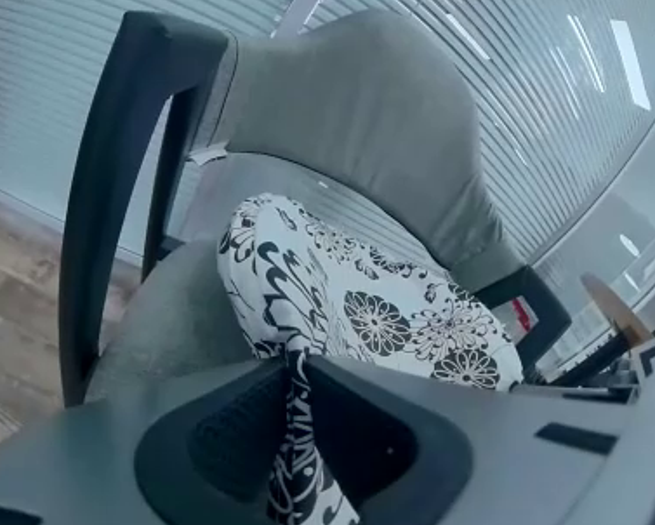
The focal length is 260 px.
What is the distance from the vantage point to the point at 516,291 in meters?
0.370

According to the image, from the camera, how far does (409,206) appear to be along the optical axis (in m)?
0.427

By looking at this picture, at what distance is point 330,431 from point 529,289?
0.405 metres

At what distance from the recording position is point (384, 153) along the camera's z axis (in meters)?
0.371

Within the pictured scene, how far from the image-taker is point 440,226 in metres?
0.435

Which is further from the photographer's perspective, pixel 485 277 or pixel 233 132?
pixel 485 277

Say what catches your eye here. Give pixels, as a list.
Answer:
- cushion (374, 310)
- grey backrest (374, 117)

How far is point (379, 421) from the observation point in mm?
70

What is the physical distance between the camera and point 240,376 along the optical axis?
85 mm

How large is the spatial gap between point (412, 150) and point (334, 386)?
1.250ft

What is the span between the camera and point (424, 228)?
1.452 feet

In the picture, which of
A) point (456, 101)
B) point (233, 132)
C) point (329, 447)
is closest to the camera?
point (329, 447)

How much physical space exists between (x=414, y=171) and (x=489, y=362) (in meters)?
0.286

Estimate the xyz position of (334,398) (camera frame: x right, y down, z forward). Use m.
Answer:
(0.003, 0.047, 0.086)

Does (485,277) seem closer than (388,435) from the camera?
No

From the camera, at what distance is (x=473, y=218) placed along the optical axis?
410mm

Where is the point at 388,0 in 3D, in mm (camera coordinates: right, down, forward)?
(122, -436, 319)

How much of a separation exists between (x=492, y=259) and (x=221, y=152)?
1.369 ft
